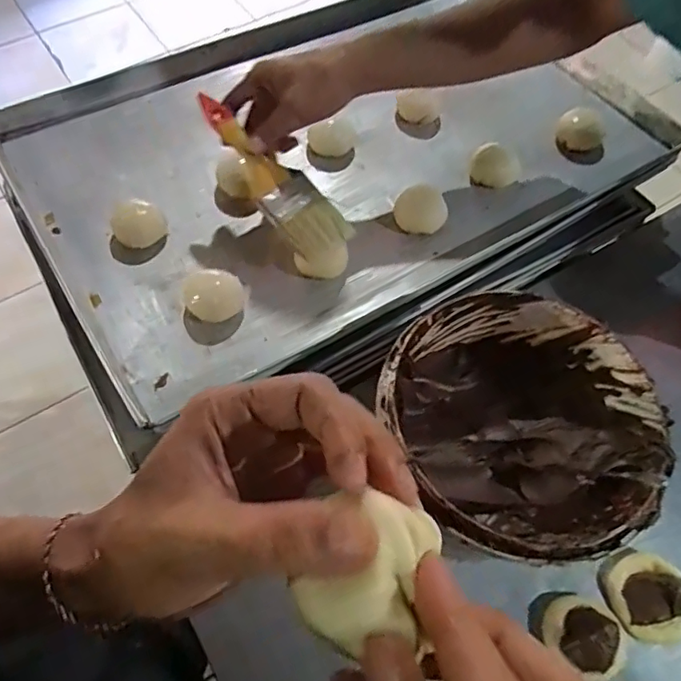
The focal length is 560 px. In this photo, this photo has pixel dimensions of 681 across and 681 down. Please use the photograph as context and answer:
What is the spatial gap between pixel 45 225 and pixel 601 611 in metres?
0.672

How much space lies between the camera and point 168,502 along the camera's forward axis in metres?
0.188

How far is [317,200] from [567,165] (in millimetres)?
353

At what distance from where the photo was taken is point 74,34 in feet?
7.577

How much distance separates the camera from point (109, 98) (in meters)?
0.690

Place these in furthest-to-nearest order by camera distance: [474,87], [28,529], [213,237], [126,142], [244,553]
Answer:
[474,87] → [126,142] → [213,237] → [28,529] → [244,553]

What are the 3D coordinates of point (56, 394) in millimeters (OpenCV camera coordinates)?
(-826, 158, 1587)

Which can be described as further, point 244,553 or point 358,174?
point 358,174

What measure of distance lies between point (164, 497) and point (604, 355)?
0.441 meters

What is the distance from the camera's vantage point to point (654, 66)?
86.93 inches

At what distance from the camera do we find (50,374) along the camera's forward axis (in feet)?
5.276

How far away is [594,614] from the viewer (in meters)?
0.525

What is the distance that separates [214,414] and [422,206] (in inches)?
18.99

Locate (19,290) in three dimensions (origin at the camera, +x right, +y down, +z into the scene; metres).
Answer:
(-0.962, -0.151, 1.635)

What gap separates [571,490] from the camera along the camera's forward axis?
477 millimetres

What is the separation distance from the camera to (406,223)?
63.1 cm

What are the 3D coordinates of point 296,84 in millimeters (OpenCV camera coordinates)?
(-42, -238, 527)

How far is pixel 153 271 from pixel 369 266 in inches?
8.86

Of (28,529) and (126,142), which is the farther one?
(126,142)

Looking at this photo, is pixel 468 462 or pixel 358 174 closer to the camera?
pixel 468 462

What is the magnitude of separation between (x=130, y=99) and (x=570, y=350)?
1.952 ft

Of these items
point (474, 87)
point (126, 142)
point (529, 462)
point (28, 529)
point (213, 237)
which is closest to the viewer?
point (28, 529)

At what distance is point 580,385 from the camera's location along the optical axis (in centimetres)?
54.6
